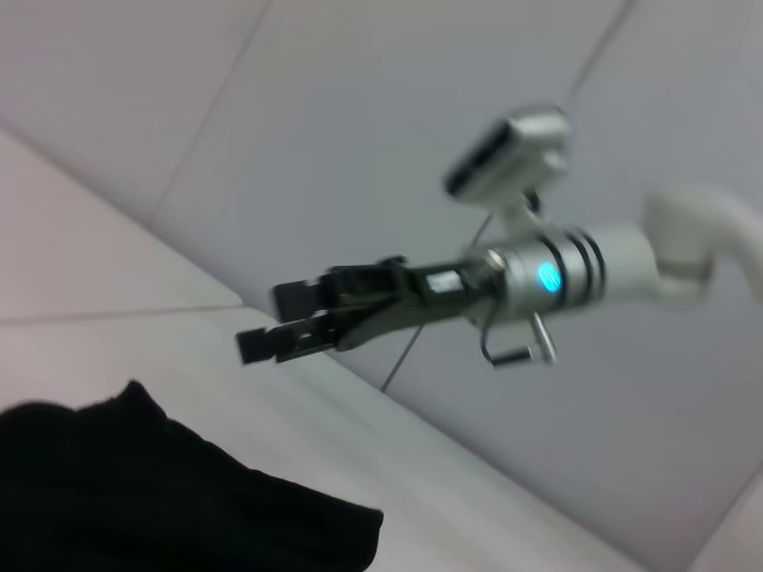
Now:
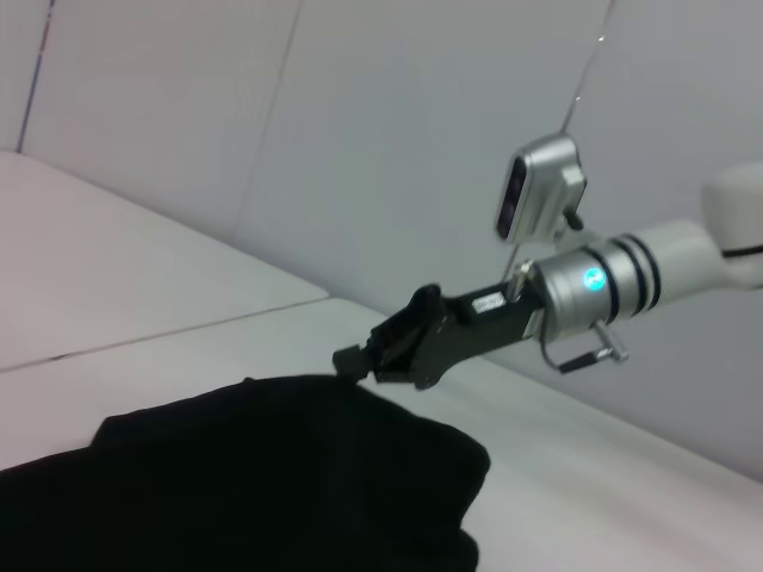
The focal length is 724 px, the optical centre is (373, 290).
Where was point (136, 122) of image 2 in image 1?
[69, 79]
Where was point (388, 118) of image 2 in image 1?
[338, 133]
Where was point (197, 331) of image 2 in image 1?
[89, 321]
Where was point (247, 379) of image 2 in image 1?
[134, 385]
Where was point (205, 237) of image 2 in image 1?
[121, 216]
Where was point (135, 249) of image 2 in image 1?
[38, 216]
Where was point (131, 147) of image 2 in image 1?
[58, 104]
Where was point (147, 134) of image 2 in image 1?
[78, 94]
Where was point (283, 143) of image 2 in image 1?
[224, 135]
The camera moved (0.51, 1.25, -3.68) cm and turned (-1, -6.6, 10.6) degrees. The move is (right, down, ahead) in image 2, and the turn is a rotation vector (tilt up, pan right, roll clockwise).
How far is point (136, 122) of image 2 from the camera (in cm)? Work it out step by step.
Match in image 1: (69, 79)
Lens distortion: small
Corrected for the turn = (69, 79) rotated by (1, 6.6, -10.6) degrees = (129, 125)
Parallax in x = 129 - 136 = -7 px, too small to triangulate
Estimated depth ≈ 98.3 cm
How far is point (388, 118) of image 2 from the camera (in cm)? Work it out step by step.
Match in image 1: (338, 133)
Lens distortion: small
Corrected for the turn = (338, 133) rotated by (1, 6.6, -10.6) degrees = (391, 121)
Parallax in x = 391 - 388 = 3 px, too small to triangulate
Estimated depth ≈ 86.1 cm
